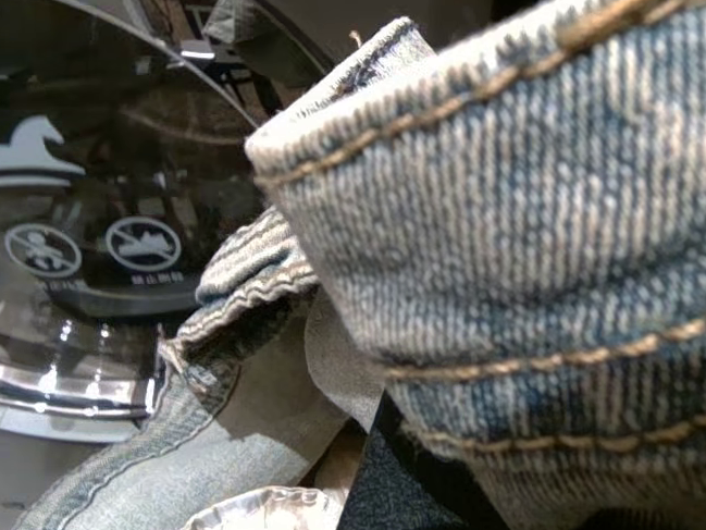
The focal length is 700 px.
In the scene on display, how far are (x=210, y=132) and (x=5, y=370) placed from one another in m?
0.327

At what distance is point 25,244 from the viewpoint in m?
0.571

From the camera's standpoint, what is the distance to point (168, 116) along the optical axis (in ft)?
1.587

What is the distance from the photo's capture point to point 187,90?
46.5 centimetres

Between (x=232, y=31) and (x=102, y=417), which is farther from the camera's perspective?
(x=102, y=417)

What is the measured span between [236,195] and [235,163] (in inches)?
1.23

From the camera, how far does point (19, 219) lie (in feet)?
1.818

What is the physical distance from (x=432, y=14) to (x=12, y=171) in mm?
313

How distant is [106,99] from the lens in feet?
1.569

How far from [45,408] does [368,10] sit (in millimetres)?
491

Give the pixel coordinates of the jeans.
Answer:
(680, 266)

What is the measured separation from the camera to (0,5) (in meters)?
0.432

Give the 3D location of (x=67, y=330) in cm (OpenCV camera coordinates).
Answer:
(-23.5, 5.3, 63.8)

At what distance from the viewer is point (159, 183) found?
0.526 metres

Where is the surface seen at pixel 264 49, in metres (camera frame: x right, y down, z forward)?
(-0.053, -0.131, 0.435)

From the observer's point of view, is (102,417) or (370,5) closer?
(370,5)

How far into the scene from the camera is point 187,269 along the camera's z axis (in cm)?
58.4
